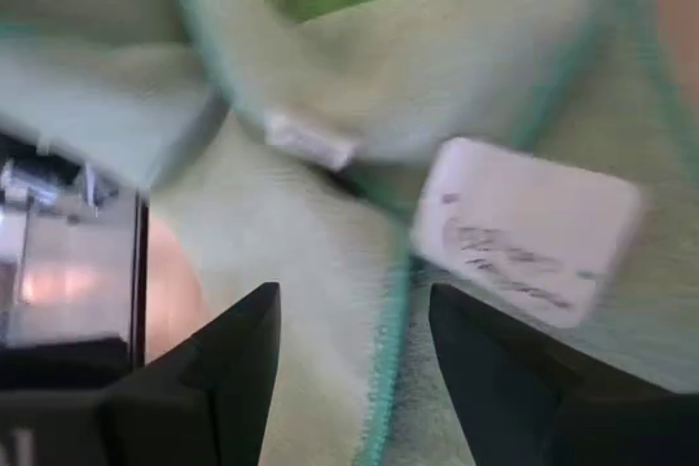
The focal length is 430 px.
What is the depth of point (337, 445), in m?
0.144
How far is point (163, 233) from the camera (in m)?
0.335
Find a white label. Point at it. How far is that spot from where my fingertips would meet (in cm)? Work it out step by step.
Where the fingertips would meet: at (365, 301), depth ≈ 10.9 cm
White label: at (521, 233), depth ≈ 11.4 cm
Forward = object depth − fingertip depth = 11.4 − 10.9 = 0.5 cm
Right of the fingertips ≈ 4.2 cm
Down from the fingertips ≈ -1.7 cm
Straight-line distance = √(forward² + right² + down²) = √(0.5² + 4.2² + (-1.7)²) = 4.6 cm
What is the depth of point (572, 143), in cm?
11.6
